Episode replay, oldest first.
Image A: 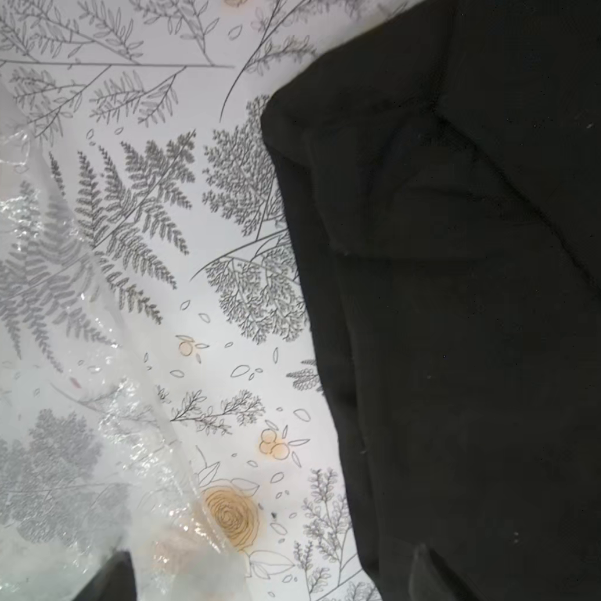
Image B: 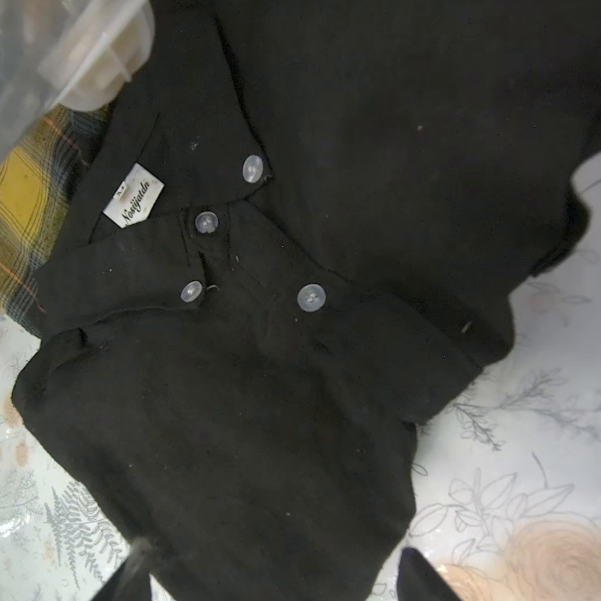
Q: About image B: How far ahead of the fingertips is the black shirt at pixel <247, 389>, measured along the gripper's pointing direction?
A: approx. 8.0 cm
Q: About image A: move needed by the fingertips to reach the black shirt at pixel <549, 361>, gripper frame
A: right by 11.4 cm, up by 1.2 cm, forward by 7.9 cm
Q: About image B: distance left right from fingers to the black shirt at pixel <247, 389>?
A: left by 0.9 cm
